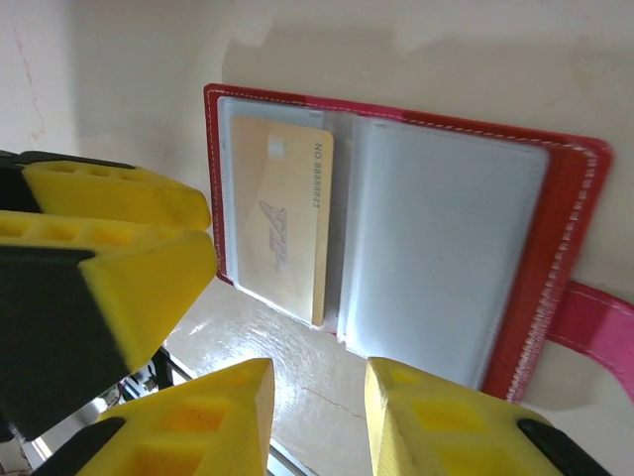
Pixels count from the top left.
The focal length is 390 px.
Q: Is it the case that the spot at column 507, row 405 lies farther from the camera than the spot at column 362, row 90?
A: no
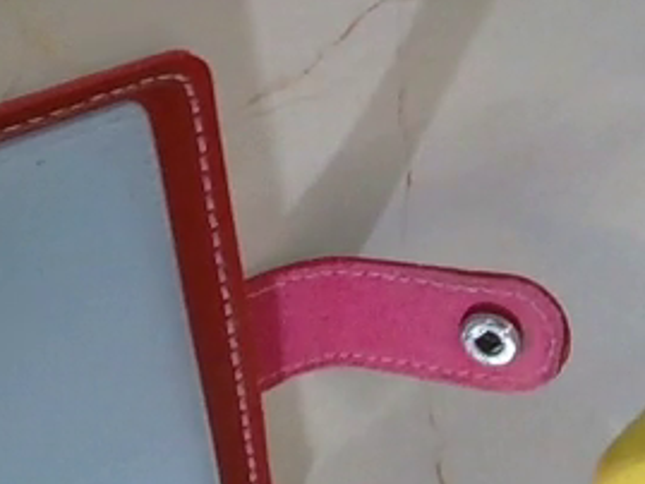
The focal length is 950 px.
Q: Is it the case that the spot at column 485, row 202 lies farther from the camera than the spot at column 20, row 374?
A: yes
